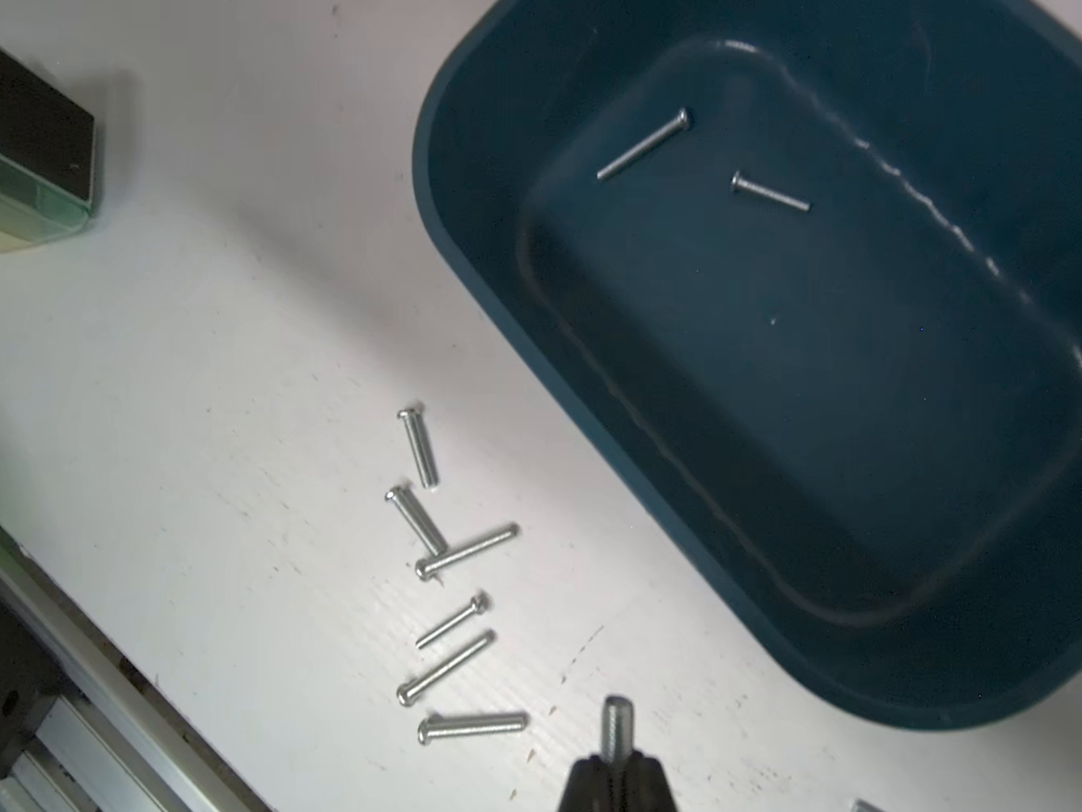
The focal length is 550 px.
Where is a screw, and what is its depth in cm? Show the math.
Pixel: (435, 728)
Opposite edges: (418, 731), (527, 715)
Apparent size = √((527 − 418)² + (731 − 715)²) = 110 px
True size ≈ 4.5 cm
Distance = focal length × true size ÷ apparent size = 550 × 4.5 ÷ 110 = 22.5 cm
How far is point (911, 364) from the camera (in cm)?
20.6
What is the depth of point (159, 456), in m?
0.257
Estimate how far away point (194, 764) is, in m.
0.241
